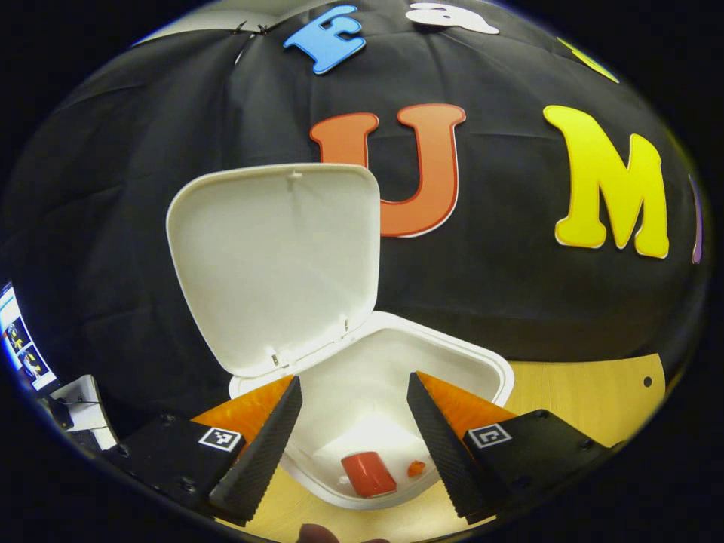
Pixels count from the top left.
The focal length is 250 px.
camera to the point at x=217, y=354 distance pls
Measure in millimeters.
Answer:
155 mm
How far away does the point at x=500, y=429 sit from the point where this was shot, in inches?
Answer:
2.3 in
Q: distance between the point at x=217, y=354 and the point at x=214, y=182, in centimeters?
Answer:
14.4 cm
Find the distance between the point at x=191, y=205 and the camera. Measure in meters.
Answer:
0.115 m
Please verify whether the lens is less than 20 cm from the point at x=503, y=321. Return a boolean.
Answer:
False
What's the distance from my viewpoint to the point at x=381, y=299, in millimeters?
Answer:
477 mm
